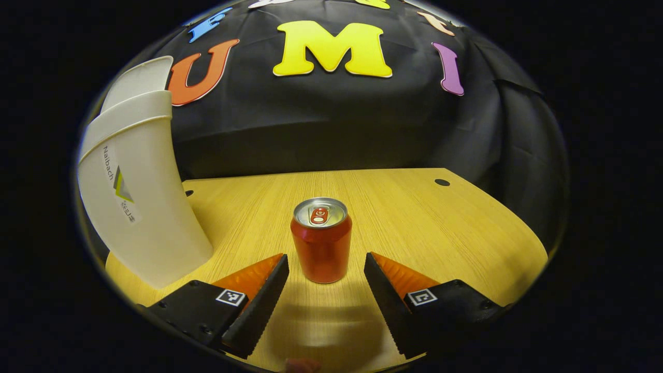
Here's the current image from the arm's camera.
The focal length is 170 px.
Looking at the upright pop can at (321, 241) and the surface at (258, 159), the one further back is the surface at (258, 159).
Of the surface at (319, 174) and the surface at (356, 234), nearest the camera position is the surface at (356, 234).
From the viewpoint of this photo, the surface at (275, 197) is 37.0 cm away.
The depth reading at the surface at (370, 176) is 47.0 cm.
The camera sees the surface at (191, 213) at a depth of 17.6 cm.
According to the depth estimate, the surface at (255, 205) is 33.5 cm from the camera.
